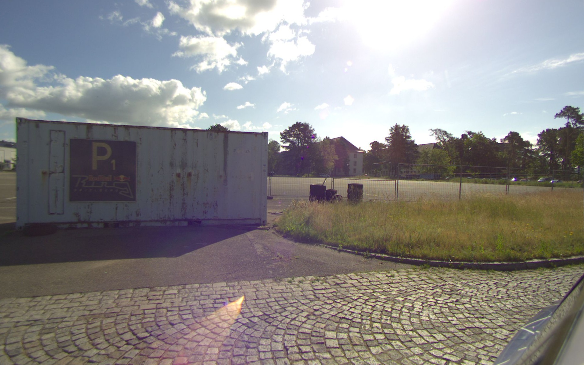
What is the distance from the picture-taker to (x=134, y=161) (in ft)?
25.6

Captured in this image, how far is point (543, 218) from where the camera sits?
838 centimetres

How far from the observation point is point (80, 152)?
7457 millimetres

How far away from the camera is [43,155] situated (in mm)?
7297

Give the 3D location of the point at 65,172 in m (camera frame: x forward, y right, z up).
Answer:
(7.41, -5.47, 0.16)

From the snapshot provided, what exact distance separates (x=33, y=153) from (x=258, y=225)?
5.70m

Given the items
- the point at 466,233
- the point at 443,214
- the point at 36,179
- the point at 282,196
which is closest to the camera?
the point at 466,233

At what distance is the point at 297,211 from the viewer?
355 inches

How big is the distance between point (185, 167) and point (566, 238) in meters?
9.23

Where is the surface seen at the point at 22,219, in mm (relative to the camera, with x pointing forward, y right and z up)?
(7165, -6292, -933)

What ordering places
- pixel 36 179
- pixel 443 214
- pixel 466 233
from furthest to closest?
pixel 443 214
pixel 36 179
pixel 466 233

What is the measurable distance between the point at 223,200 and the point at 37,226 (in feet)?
14.0

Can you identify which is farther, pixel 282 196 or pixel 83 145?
pixel 282 196

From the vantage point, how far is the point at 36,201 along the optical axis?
7.25m

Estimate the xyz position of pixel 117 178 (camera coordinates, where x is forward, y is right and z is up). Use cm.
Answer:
(770, -435, 2)

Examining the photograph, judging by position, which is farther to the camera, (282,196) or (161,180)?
(282,196)

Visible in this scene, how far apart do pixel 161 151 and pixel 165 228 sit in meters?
1.97

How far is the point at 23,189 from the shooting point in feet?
23.6

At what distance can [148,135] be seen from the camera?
7.88 metres

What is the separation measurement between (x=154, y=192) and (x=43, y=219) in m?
2.57

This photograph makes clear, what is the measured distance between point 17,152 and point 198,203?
4198 millimetres

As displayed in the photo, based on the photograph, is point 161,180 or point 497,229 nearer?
point 497,229

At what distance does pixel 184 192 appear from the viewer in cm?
814
